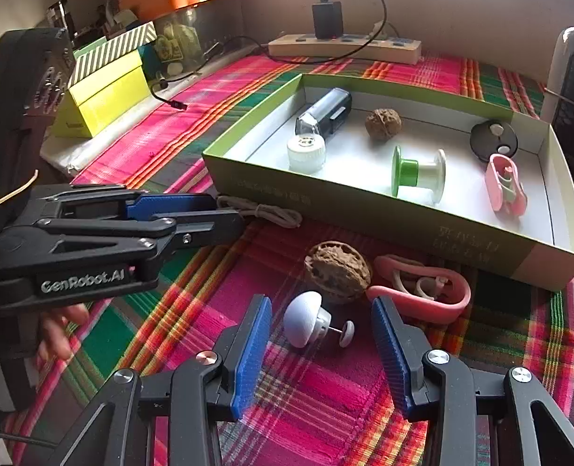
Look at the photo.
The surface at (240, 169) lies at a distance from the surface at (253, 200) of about 2.7cm.
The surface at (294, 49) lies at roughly 41.2cm from the camera.
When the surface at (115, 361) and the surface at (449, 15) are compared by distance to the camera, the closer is the surface at (115, 361).
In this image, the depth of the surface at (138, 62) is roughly 39.1cm.
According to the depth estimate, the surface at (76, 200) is 13.3cm from the camera.
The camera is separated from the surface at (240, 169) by 17.1cm.
